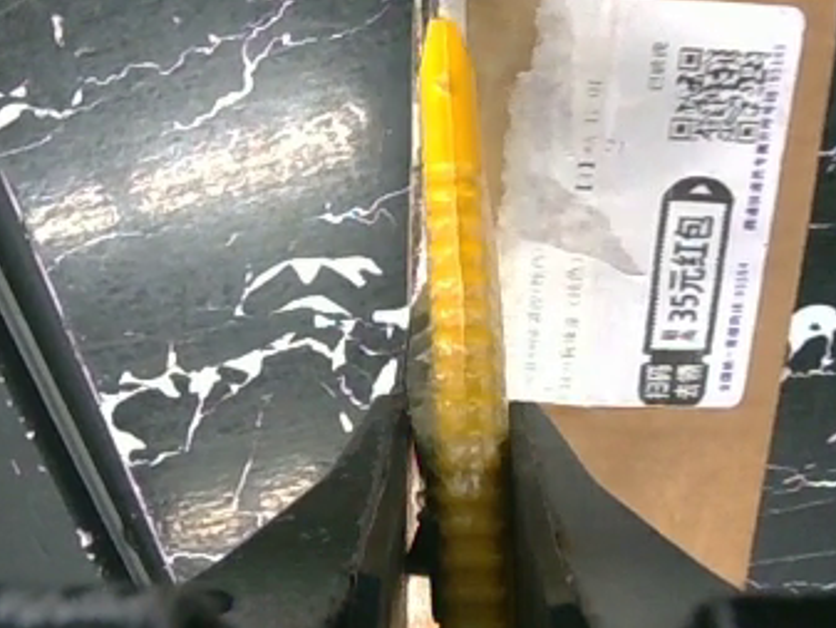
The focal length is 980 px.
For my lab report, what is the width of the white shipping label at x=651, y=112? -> The estimated width of the white shipping label at x=651, y=112 is 0.049 metres.
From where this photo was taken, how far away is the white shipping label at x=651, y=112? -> The distance from the camera to the white shipping label at x=651, y=112 is 0.168 metres.
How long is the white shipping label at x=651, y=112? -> At its longest, the white shipping label at x=651, y=112 measures roughly 0.075 metres.
